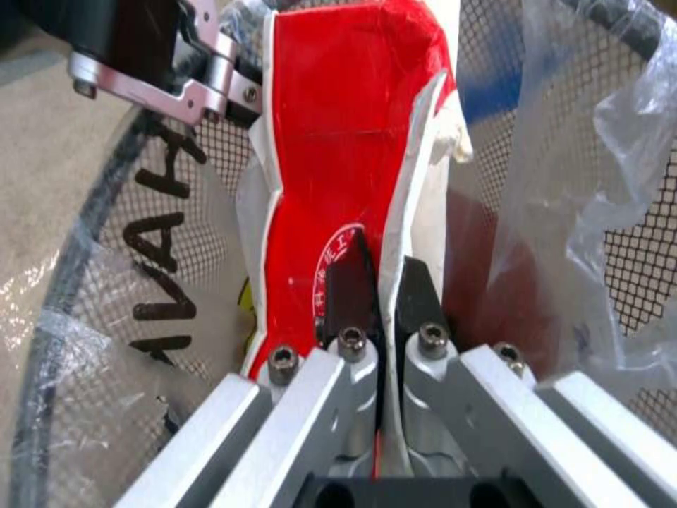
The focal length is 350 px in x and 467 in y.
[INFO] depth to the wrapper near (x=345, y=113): 13.2 centimeters.
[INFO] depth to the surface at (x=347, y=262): 12.1 centimeters.
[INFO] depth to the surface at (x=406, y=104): 12.3 centimeters.
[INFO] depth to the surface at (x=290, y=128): 13.7 centimeters.
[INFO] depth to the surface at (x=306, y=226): 14.0 centimeters.
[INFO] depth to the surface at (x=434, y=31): 11.8 centimeters.
